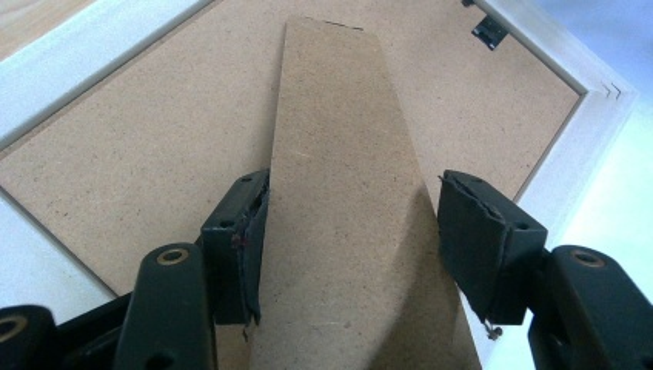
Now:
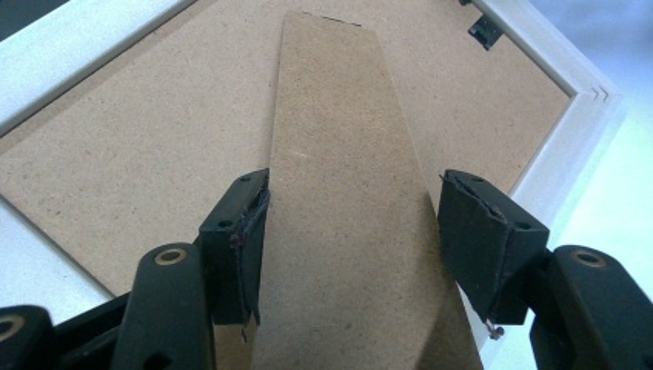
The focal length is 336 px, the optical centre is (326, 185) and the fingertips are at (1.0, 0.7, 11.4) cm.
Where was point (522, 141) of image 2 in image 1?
[531, 140]
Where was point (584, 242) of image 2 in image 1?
[583, 243]
